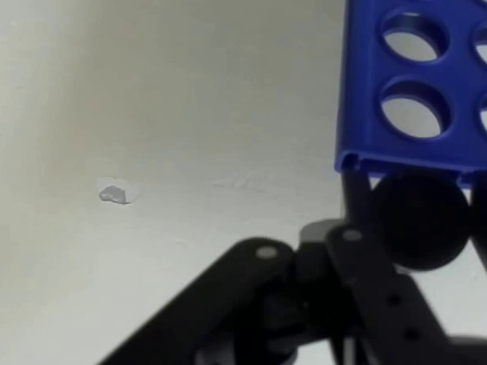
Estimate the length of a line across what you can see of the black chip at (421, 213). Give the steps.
Actual size ≈ 2.9 cm
Endpoints: (414, 169), (430, 270)
Size in the image = √((430 - 414)² + (270 - 169)²) = 102 px
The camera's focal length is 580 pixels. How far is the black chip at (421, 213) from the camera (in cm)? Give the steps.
Distance = focal length × actual size / size in the image = 580 × 2.9 / 102 = 16.5 cm
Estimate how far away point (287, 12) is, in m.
0.366
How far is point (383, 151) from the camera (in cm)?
18.2
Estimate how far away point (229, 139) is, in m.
0.313
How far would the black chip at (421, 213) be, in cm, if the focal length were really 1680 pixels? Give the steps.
Distance = focal length × actual size / size in the image = 1680 × 2.9 / 102 = 47.8 cm
